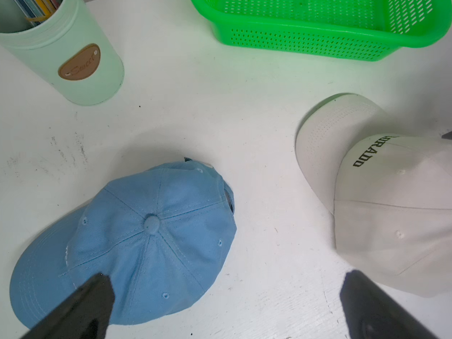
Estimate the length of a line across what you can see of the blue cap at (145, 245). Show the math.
True size ≈ 27.9 cm
Opposite edges: (10, 289), (233, 217)
Size in the image = √((233 − 10)² + (289 − 217)²) = 234 px
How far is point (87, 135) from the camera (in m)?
0.38
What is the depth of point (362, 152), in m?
0.32
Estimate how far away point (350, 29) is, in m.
0.33
